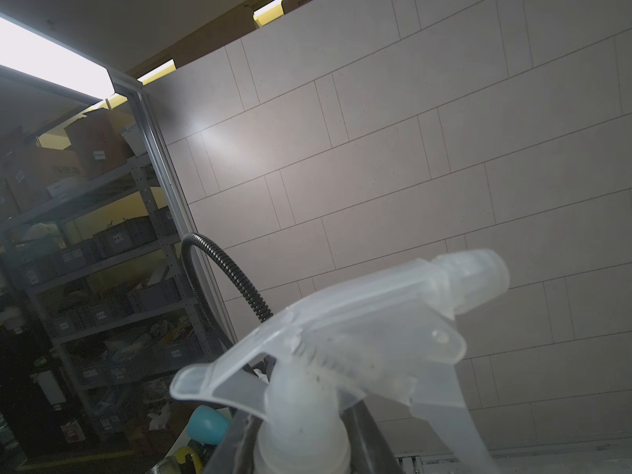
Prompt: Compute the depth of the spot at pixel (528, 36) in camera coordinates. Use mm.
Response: Roughly 495 mm from the viewpoint.

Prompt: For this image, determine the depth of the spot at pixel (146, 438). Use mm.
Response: Roughly 1870 mm.

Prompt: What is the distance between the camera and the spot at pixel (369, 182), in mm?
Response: I'd estimate 572 mm.

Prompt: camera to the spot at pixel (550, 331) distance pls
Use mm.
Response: About 566 mm from the camera.

